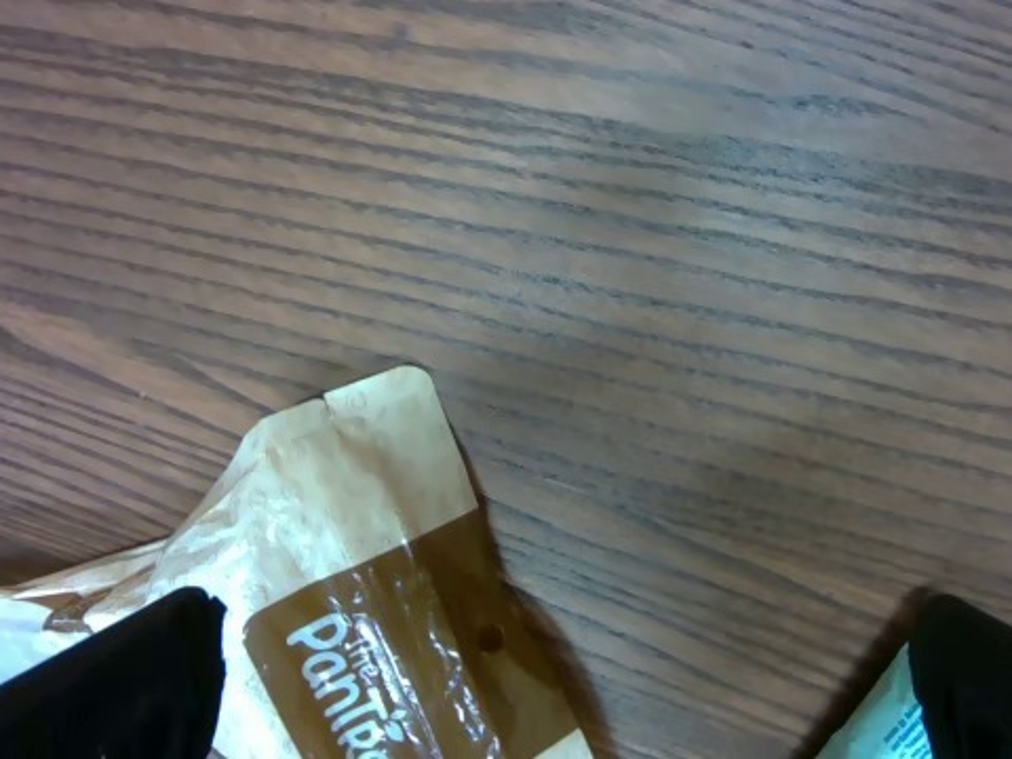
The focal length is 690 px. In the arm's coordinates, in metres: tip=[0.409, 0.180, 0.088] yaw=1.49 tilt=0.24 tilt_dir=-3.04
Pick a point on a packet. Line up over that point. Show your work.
Packet: pixel (386, 667)
Spot straight below the gripper: (601, 439)
Error right in the picture ≈ -0.053 m
Error up in the picture ≈ -0.052 m
Picture right, in the arm's axes = (cos(yaw), sin(yaw)) = (cos(1.49), sin(1.49)) = (0.081, 0.997)
Picture up, in the arm's axes = (-sin(yaw), cos(yaw)) = (-0.997, 0.081)
Move = error right × picture right + error up × picture up = -0.053 × (0.081, 0.997) + (-0.052) × (-0.997, 0.081) = (0.048, -0.057) m
Goal = tip + move = (0.409, 0.180) + (0.048, -0.057) = (0.457, 0.123) m
Length of the move = √(0.048² + (-0.057)²) = 0.075 m
Lined up to begin with (within 0.02 m)? 0.075 ≥ 0.02, so no
